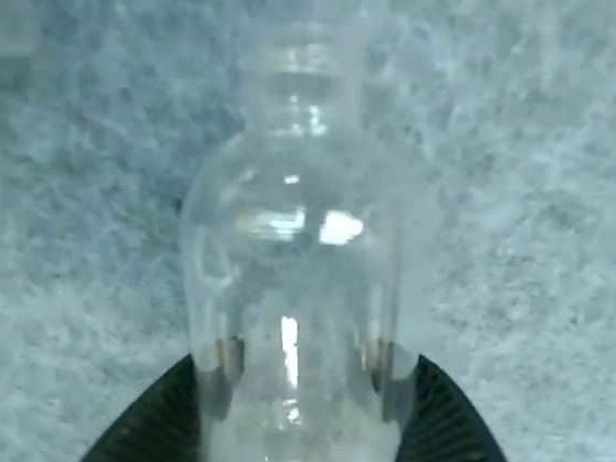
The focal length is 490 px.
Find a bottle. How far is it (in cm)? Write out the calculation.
Location: (292, 215)
Opposite edges: (183, 265), (400, 259)
Apparent size = √((400 − 183)² + (265 − 259)²) = 217 px
True size ≈ 4.9 cm
Depth = focal length × true size / apparent size = 490 × 4.9 / 217 = 11.1 cm
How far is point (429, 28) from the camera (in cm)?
9.0
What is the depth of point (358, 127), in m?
0.097
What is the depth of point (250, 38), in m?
0.093
